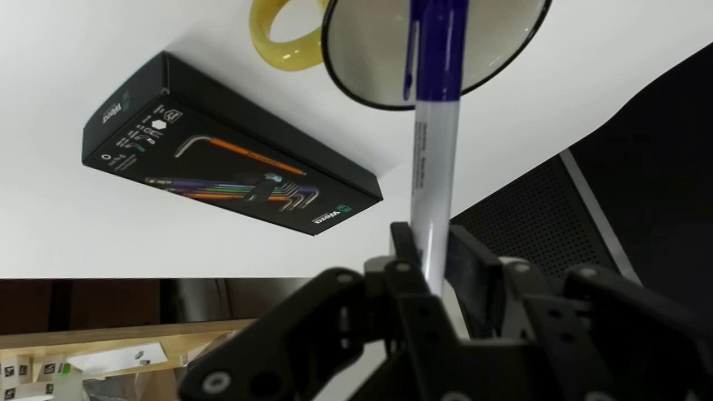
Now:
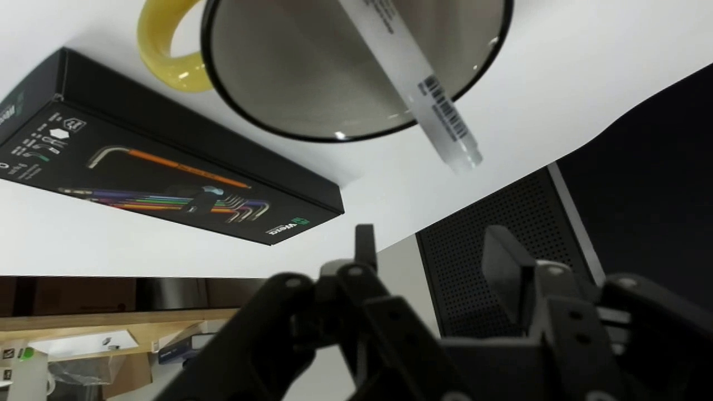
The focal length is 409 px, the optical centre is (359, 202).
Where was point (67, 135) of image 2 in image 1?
[164, 125]
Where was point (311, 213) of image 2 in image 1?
[354, 199]
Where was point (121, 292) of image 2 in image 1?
[147, 309]
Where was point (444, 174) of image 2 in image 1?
[471, 160]
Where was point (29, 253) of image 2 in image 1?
[95, 252]
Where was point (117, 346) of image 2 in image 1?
[148, 361]
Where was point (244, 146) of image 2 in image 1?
[299, 136]
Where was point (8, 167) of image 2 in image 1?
[109, 158]
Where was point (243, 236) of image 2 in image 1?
[291, 226]
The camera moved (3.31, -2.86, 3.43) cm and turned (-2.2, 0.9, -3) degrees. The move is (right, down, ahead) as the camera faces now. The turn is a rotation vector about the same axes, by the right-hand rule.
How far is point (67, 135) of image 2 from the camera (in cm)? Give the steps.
In image 1: (164, 125)
Lens distortion: small
Corrected for the turn = (164, 125) rotated by (2.2, -0.9, 3) degrees = (159, 97)
Disparity in x = 159 - 67 = 92 px
Pixels from centre = 159 - 359 = -200 px
Depth = (focal length × move right - pixels from centre × move ahead) / disparity = (409 × 3.31 - (-200) × 3.43) / 92 = (1353.79 - (-686)) / 92 = 2039.79 / 92 = 22.2 cm
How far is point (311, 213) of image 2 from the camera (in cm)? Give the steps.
In image 1: (354, 199)
Lens distortion: small
Corrected for the turn = (354, 199) rotated by (2.2, -0.9, 3) degrees = (348, 183)
Disparity in x = 348 - 311 = 37 px
Pixels from centre = 348 - 359 = -11 px
Depth = (focal length × move right - pixels from centre × move ahead) / disparity = (409 × 3.31 - (-11) × 3.43) / 37 = (1353.79 - (-37.73)) / 37 = 1391.52 / 37 = 37.6 cm
